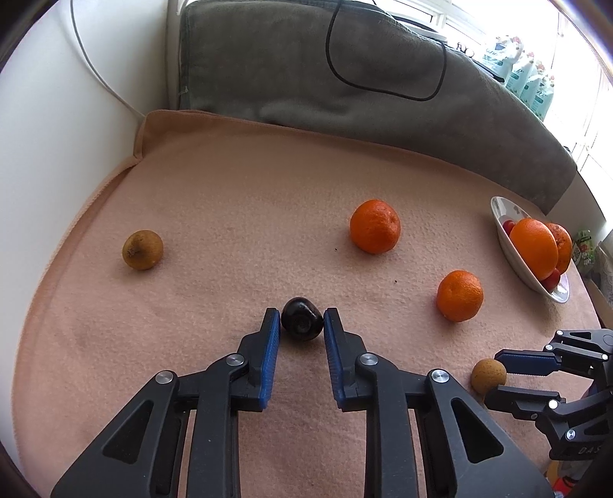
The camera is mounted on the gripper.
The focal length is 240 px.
The true width of the small dark glossy round fruit seen at (301,319) is 0.9 in.
Along the camera's viewing axis, the brownish-yellow small fruit seen at (143,250) is 5.0 in out.
Looking through the camera, the peach fleece blanket seen at (230,215) is about 7.1 in away.
